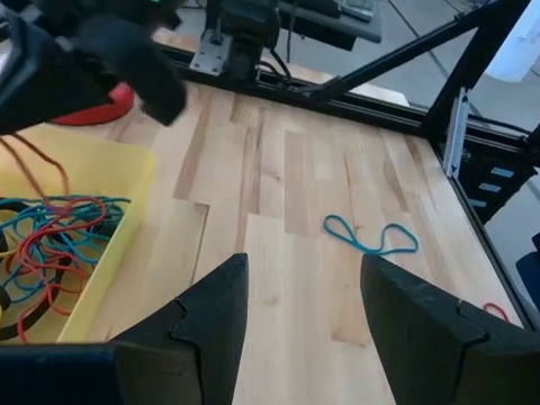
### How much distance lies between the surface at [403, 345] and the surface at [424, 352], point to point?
0.009 m

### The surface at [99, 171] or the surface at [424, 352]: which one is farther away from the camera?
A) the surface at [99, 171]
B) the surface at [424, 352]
A)

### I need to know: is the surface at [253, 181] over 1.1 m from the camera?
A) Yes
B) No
B)

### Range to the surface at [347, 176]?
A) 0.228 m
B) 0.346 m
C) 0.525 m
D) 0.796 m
C)

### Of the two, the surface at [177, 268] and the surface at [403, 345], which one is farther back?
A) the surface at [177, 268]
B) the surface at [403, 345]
A)

